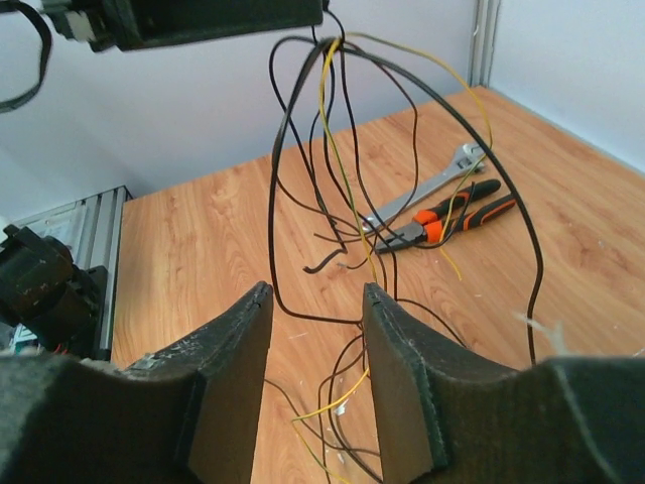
(1) Length of the straight line joining the spot at pixel (540,105) and the spot at pixel (638,163) in inches?
Solution: 7.7
(2) What is the distance between the camera and the spot at pixel (57,280) in inches?
Solution: 16.4
(3) How far away from the viewer does the spot at pixel (638,163) sit in inches?
Solution: 21.4
